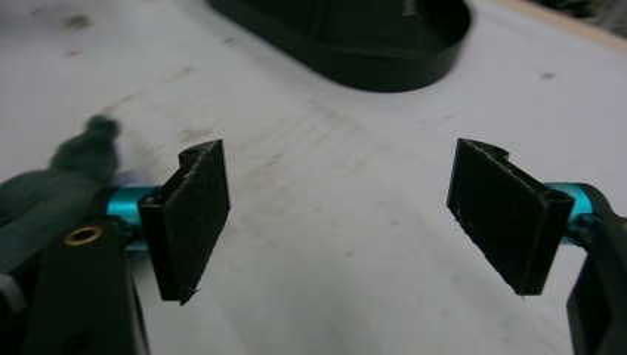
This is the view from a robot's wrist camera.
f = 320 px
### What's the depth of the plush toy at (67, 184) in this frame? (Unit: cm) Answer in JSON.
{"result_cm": 15}

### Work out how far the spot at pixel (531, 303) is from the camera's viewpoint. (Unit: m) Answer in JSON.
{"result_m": 0.16}

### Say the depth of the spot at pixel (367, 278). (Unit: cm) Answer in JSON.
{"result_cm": 17}

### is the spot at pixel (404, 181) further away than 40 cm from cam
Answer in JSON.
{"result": false}

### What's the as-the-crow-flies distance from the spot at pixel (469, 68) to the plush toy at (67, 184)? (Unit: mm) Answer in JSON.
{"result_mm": 292}

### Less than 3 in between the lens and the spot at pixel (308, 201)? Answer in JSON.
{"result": false}

